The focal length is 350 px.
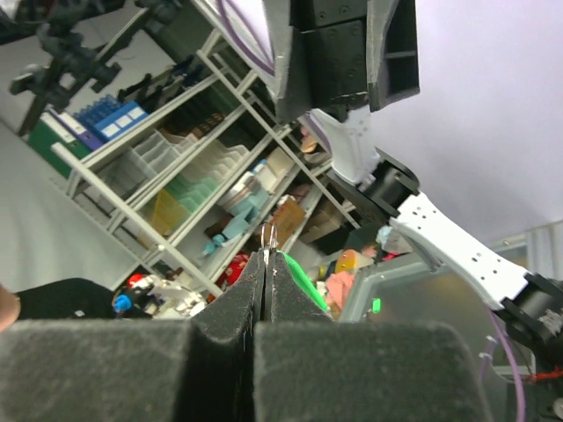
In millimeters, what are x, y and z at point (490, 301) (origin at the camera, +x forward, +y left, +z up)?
(481, -290, -125)

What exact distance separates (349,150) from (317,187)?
95.86 inches

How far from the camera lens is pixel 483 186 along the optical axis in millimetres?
716

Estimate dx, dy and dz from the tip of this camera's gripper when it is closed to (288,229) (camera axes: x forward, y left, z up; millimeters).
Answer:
(2371, -43, -97)

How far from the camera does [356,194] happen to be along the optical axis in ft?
1.81

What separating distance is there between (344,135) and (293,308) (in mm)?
380

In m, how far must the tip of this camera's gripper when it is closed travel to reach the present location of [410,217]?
0.42

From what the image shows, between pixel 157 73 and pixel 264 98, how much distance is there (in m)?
0.85

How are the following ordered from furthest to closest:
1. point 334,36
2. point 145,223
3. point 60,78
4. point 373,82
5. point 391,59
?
point 145,223
point 60,78
point 334,36
point 391,59
point 373,82

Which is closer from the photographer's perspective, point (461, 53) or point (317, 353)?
point (317, 353)

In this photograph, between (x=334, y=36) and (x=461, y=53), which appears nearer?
(x=334, y=36)

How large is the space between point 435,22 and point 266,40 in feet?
1.07

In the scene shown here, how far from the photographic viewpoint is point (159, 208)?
2.05 meters

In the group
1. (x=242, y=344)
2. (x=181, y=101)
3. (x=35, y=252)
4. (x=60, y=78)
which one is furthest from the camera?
(x=181, y=101)

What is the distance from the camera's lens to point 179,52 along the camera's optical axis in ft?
9.26

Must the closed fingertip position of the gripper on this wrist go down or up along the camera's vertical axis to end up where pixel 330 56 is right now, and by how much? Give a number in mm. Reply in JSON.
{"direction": "up", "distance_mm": 122}

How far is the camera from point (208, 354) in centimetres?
4.3

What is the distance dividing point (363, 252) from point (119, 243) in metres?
1.66

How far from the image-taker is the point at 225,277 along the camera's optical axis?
2169 millimetres

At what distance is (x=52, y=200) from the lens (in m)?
2.15

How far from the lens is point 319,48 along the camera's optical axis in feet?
0.73

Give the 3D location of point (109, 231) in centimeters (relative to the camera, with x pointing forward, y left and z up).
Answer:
(212.7, 108.0, -11.6)

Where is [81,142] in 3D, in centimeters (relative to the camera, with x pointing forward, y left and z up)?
(188.5, 111.6, 38.6)

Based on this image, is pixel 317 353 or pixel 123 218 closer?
pixel 317 353

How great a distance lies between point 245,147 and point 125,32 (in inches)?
81.62

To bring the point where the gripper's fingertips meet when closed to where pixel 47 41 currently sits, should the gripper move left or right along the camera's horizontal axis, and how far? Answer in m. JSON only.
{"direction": "left", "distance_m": 0.322}

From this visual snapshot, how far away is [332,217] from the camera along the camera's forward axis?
2.82 metres
